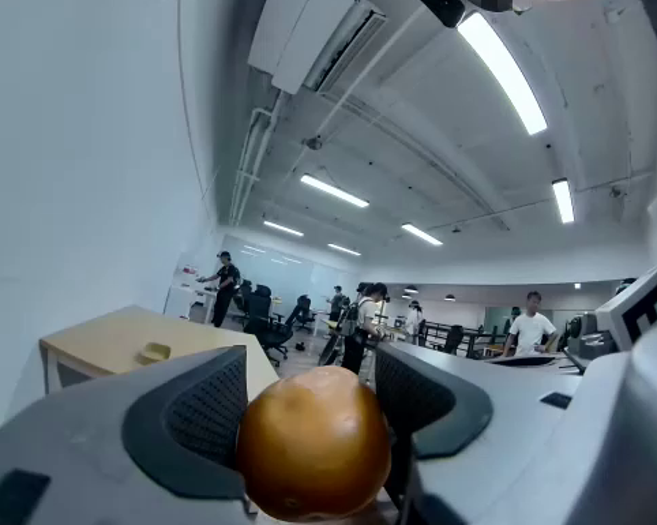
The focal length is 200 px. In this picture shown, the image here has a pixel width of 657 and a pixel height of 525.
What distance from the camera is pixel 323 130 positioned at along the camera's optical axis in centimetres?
262.2

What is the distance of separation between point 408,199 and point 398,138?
6.033ft

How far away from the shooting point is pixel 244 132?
8.096 ft

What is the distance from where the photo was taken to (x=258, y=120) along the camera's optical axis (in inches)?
66.47

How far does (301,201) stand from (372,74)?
12.259ft

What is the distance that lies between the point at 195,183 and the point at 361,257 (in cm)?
450.7

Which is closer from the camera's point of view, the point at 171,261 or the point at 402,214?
the point at 171,261

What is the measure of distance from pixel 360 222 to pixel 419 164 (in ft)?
9.179

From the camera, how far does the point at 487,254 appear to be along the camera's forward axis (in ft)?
12.979

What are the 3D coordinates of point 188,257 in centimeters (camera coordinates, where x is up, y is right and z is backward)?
(4.5, -172.1, -221.0)

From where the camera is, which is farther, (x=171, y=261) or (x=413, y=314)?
(x=413, y=314)

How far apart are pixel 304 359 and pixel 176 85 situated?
3738 millimetres

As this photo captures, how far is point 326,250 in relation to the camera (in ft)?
17.748

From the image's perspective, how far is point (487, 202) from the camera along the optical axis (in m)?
3.051

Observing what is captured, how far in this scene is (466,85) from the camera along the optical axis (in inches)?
54.28

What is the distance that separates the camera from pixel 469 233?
4288mm

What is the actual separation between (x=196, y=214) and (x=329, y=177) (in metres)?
2.517

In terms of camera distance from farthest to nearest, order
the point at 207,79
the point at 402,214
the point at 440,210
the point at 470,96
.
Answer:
the point at 402,214, the point at 440,210, the point at 470,96, the point at 207,79

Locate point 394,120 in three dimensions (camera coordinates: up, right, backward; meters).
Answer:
(1.616, 0.799, -2.031)

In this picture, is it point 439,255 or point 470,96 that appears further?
point 439,255

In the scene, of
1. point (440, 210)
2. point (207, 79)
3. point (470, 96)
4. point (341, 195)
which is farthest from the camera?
point (440, 210)

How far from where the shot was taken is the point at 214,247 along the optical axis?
469.1 centimetres

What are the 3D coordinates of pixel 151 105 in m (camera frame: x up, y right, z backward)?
(0.690, -0.771, -0.565)
